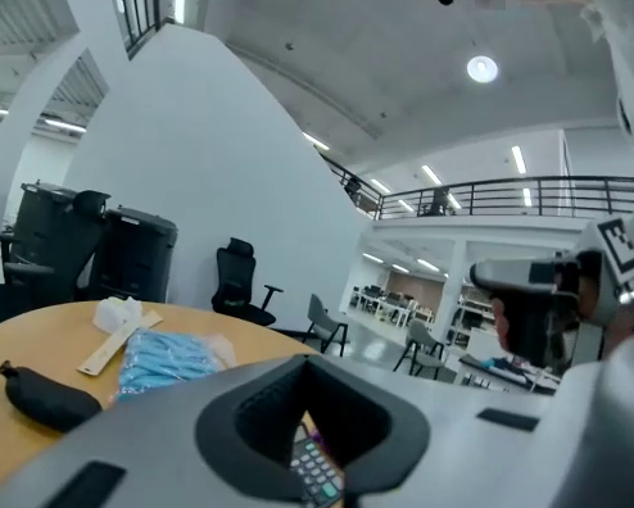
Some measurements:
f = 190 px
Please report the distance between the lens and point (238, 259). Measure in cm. 201 cm
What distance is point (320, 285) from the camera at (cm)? 278 cm
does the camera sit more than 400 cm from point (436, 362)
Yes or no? no
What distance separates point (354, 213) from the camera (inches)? 117 in
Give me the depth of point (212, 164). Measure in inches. 73 in
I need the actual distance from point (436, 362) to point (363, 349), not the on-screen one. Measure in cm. 148 cm
